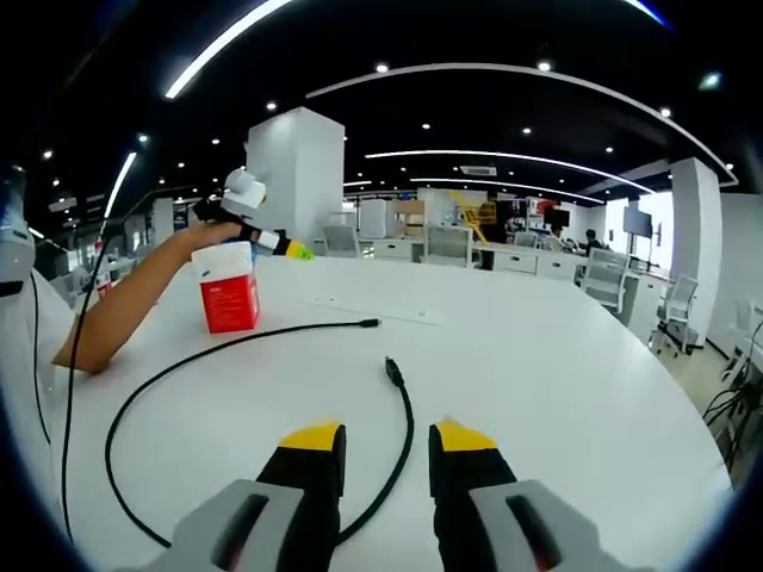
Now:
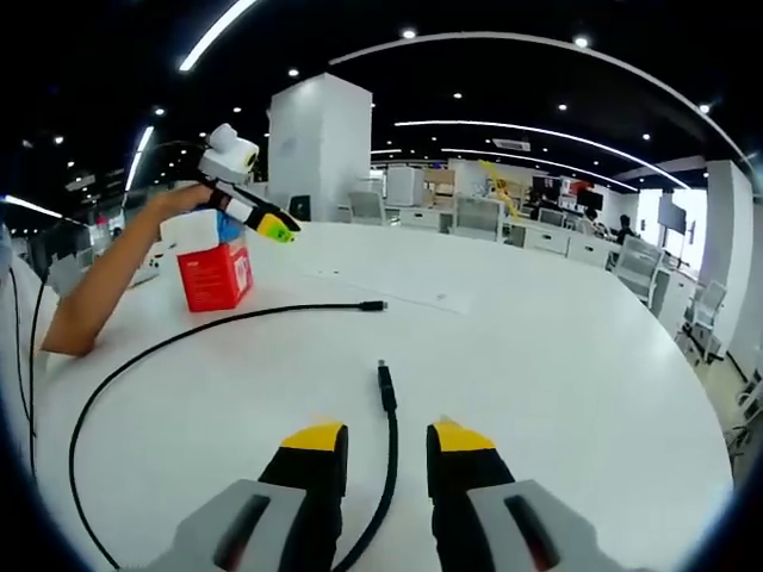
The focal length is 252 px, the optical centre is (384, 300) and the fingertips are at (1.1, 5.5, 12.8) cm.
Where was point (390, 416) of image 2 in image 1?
[406, 403]
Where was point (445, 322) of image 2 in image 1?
[430, 336]
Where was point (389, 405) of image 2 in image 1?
[404, 393]
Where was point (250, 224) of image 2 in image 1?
[278, 251]
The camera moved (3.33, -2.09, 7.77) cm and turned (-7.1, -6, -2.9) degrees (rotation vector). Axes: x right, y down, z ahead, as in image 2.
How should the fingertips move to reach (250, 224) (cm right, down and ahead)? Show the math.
In image 1: (278, 251)
Lens distortion: too large to triangulate
Estimated depth ≈ 26.7 cm
Right of the camera ≈ -16.3 cm
Down from the camera ≈ -9.3 cm
Offset = (right, down, depth) - fingertips = (-16.3, -9.3, 26.7) - (1.1, 5.5, 12.8) = (-17.4, -14.8, 13.9) cm
Would closing now pinch that exact spot? no
